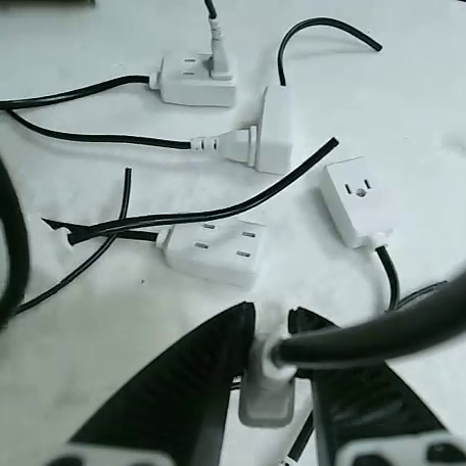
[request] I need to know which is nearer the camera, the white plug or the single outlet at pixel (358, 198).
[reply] In the comparison between the white plug and the single outlet at pixel (358, 198), the closer to the camera is the white plug.
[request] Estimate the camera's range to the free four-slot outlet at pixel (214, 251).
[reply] In camera coordinates, the free four-slot outlet at pixel (214, 251) has a depth of 23.3cm.
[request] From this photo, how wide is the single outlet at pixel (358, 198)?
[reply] A grasp on the single outlet at pixel (358, 198) requires a jaw opening of about 3.3cm.
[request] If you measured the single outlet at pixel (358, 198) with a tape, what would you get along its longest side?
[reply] The real-world length of the single outlet at pixel (358, 198) comes to approximately 5.5cm.
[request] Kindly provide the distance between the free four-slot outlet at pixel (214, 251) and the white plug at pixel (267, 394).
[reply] A string stretched from the free four-slot outlet at pixel (214, 251) to the white plug would measure 12.1cm.
